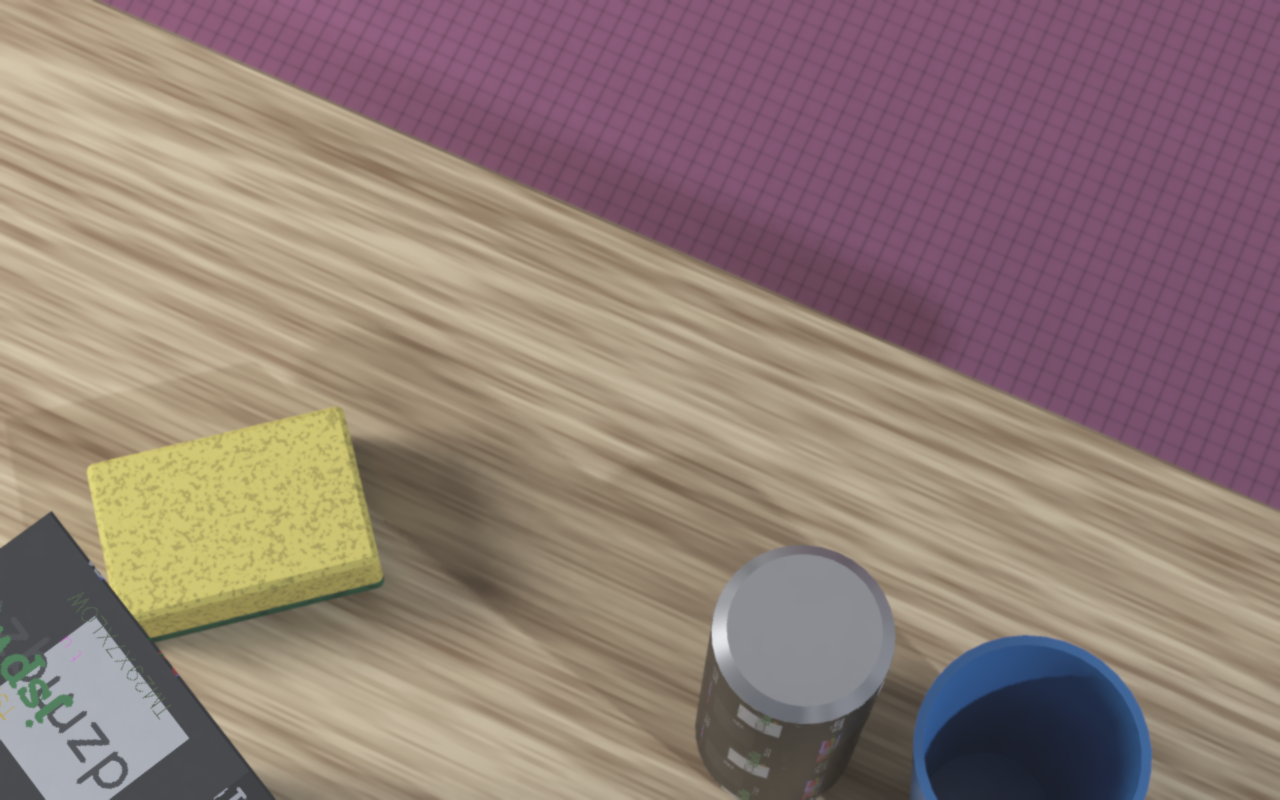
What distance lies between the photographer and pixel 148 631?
2.933 ft

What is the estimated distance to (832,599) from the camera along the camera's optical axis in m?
0.779

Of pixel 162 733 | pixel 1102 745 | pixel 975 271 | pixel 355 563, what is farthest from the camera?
pixel 975 271

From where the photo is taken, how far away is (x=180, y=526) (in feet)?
2.917

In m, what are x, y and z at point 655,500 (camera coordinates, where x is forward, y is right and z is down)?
(0.929, 0.005, 0.034)

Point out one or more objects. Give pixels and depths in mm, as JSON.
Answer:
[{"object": "sponge", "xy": [236, 525], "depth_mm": 890}]

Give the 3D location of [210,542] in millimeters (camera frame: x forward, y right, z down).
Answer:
(887, -141, 47)

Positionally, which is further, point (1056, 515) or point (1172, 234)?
point (1172, 234)

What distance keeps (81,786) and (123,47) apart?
0.435m

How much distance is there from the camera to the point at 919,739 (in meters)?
0.795

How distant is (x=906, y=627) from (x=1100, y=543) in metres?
0.074

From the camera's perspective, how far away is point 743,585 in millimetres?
780

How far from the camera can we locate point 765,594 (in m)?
0.779

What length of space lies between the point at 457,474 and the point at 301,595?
7.0cm

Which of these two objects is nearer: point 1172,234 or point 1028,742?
point 1028,742

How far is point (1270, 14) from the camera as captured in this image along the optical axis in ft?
6.200

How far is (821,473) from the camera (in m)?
0.933
